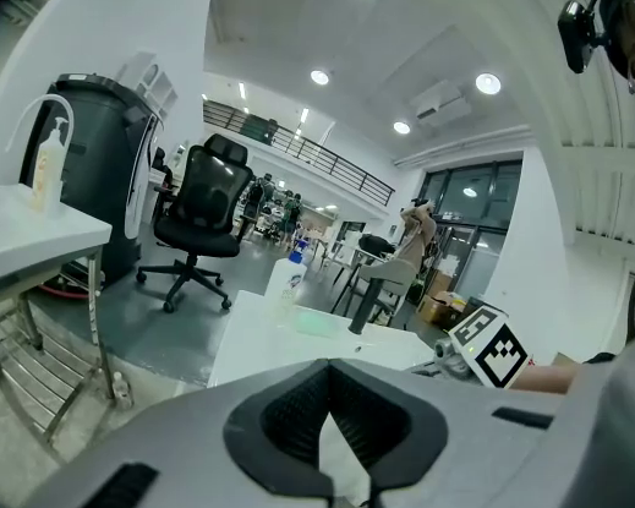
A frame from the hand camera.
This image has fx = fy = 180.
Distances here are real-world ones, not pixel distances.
What distance separates the spot at (230, 279) from the spot at (481, 192)? Answer in a sentence. Answer: The distance is about 593 centimetres.
Give me the depth of the spot at (212, 229). Answer in a sentence. Answer: I'd say 132 centimetres.
Given the spot at (230, 279) and the spot at (324, 216), return the one farther from the camera. Answer in a sentence. Answer: The spot at (324, 216), it's more distant.
Who's farther from the camera here, the spot at (355, 109) or the spot at (481, 192)? Answer in a sentence. Answer: The spot at (355, 109) lies farther out.
